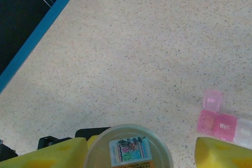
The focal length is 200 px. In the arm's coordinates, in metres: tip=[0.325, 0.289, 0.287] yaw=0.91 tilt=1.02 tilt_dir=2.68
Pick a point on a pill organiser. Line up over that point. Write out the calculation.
Pill organiser: pixel (238, 128)
Where the gripper would land: (141, 147)
Error right in the image: about 0.081 m
Error up in the image: about 0.065 m
Image right, in the arm's axes = (cos(yaw), sin(yaw)) = (cos(0.91), sin(0.91)) = (0.614, 0.790)
Image up, in the arm's axes = (-sin(yaw), cos(yaw)) = (-0.790, 0.614)
Move = error right * image right + error up * image up = 0.081 * (0.614, 0.790) + 0.065 * (-0.790, 0.614) = (-0.002, 0.104) m
Goal = tip + move = (0.325, 0.289) + (-0.002, 0.104) = (0.323, 0.393) m
Distance to move = sqrt((-0.002)^2 + 0.104^2) = 0.104 m
Already lined up (within 0.02 m)? 0.104 >= 0.02, so no
